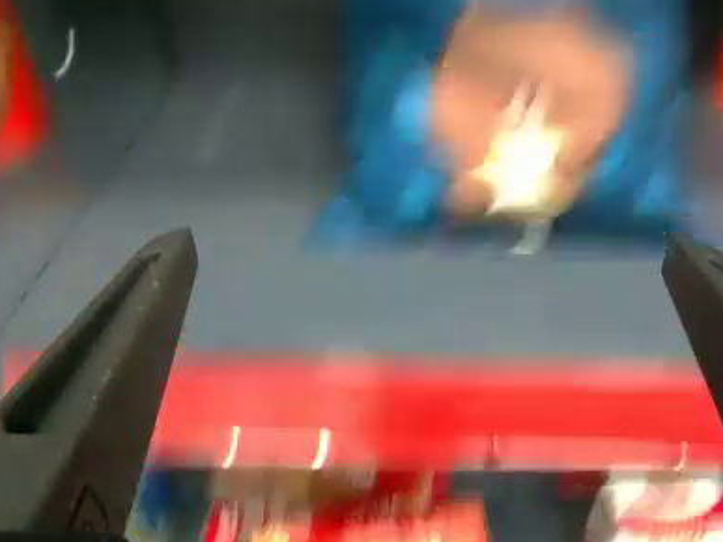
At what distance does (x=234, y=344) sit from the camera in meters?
0.284

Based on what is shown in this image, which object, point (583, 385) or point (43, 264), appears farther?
point (43, 264)

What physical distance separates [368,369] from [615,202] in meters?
0.153

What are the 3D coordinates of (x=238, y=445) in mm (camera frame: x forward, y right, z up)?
(281, -55, -79)

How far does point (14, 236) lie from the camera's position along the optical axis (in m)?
0.357

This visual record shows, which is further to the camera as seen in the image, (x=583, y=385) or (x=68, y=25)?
(x=68, y=25)

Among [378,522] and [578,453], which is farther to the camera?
[378,522]

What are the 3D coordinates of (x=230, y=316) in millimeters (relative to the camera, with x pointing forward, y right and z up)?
(299, -62, -22)

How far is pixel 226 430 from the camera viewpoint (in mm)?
279

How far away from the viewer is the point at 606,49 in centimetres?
27.5

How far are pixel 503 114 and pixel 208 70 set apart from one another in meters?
0.306

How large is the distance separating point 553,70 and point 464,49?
43mm

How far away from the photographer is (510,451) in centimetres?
27.4

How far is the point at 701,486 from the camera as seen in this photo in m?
0.509

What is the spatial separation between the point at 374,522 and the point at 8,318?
35.1 cm

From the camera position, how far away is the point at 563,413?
0.872ft

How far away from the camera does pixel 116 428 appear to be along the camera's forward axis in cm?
8.9

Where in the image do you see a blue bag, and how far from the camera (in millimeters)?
[527, 83], 283 millimeters
